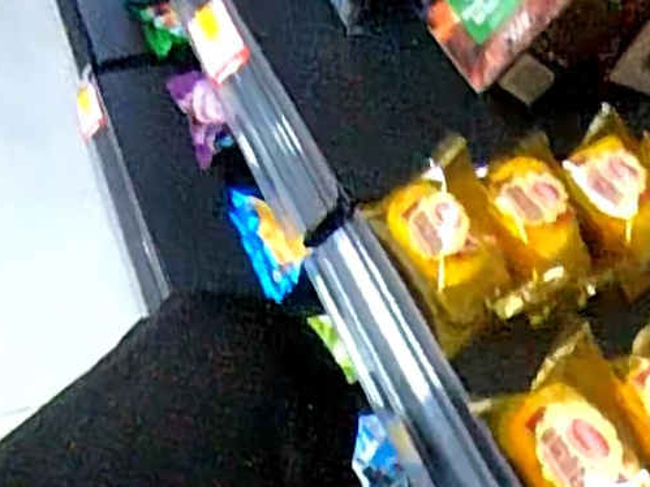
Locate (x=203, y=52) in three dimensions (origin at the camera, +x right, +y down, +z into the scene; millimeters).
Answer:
(-92, -145, 693)

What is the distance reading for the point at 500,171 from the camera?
20.25 inches

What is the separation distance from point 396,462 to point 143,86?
2.040 feet

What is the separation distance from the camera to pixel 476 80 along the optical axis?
1.938 feet

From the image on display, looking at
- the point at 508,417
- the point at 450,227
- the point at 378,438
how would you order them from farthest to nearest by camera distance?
the point at 378,438, the point at 450,227, the point at 508,417

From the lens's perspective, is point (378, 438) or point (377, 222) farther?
point (378, 438)

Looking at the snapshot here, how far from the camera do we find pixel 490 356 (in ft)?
1.51

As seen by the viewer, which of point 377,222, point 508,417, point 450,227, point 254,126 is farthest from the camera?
point 254,126

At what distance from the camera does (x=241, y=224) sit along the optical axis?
97.1 centimetres

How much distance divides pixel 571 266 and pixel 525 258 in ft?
0.08

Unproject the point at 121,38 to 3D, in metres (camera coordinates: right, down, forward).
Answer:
(-0.274, -0.277, 1.233)

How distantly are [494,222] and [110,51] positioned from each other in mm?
915

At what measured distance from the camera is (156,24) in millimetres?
1158

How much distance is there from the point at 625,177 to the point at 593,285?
0.07 meters

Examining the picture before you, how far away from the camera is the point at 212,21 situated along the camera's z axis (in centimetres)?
69.3

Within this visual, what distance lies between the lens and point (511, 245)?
18.41 inches

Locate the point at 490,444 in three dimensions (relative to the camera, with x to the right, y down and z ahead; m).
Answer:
(0.078, 0.095, 0.428)

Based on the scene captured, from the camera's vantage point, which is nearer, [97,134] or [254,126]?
[254,126]

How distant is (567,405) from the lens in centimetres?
39.6

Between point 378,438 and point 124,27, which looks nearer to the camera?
point 378,438

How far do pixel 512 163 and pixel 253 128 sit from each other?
22.3 cm

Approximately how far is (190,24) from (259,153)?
0.13 m

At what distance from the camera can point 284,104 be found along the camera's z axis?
62.8 cm
